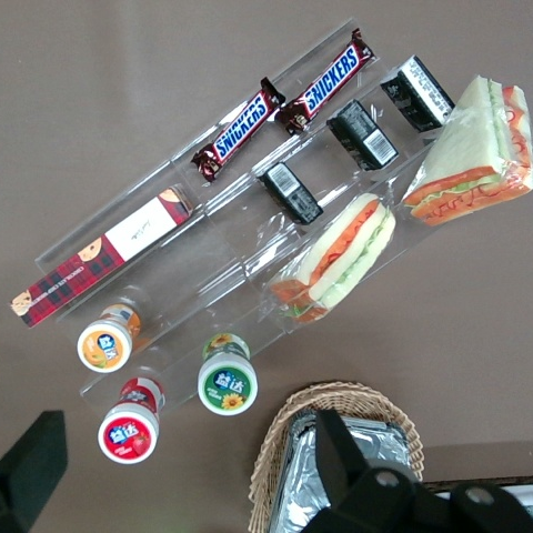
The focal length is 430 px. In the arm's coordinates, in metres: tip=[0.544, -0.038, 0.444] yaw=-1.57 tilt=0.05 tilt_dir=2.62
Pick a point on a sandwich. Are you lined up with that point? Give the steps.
Sandwich: pixel (479, 166)
Spot straight below the gripper: (223, 250)
Offset right in the image: about 0.211 m
Offset up in the image: about 0.098 m
Image right, in the arm's axes = (cos(yaw), sin(yaw)) = (cos(-1.57), sin(-1.57)) = (0.001, -1.000)
Image up, in the arm's axes = (-sin(yaw), cos(yaw)) = (1.000, 0.001)
Move = offset right * image right + offset up * image up = 0.211 * (0.001, -1.000) + 0.098 * (1.000, 0.001) = (0.098, -0.211) m
New position = tip + move = (0.544, -0.038) + (0.098, -0.211) = (0.642, -0.249) m
Distance to move = sqrt(0.098^2 + (-0.211)^2) = 0.233 m
Lined up (within 0.02 m)? 0.233 >= 0.02, so no
